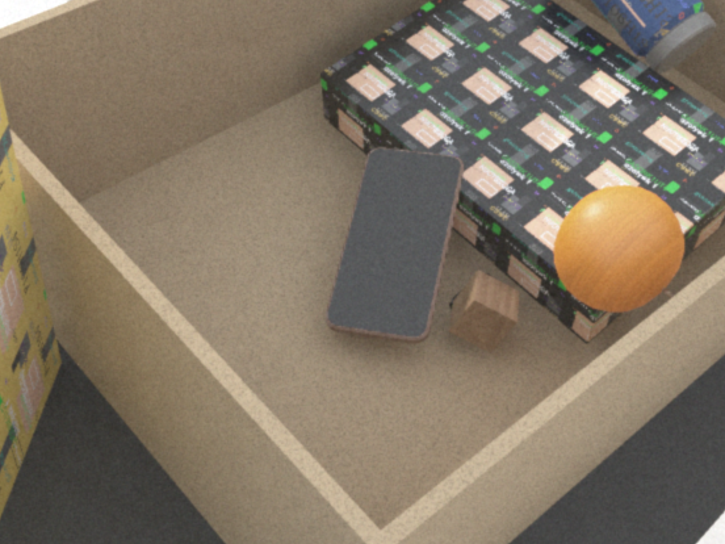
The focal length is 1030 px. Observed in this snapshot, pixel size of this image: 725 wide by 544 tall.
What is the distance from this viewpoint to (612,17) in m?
0.802

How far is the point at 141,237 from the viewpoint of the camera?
75.2cm

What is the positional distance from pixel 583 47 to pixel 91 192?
1.305 feet

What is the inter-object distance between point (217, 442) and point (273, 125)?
37.3 cm

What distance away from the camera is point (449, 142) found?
766 millimetres

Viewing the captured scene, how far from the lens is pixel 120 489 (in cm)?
62.8

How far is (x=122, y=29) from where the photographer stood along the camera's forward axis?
686 mm

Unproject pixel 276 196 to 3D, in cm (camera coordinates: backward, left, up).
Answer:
(-79.1, 6.6, 5.8)

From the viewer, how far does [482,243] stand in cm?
76.4

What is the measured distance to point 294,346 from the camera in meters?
0.705

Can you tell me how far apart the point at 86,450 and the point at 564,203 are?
36.5 cm

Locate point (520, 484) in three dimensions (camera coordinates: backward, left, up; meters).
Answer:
(-0.541, -0.083, -0.111)

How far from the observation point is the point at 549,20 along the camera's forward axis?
83.3 centimetres

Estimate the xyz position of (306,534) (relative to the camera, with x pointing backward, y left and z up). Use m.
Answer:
(-0.493, 0.027, -0.125)

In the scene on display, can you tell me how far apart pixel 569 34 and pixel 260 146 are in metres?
0.262

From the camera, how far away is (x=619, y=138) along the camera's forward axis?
0.764 m
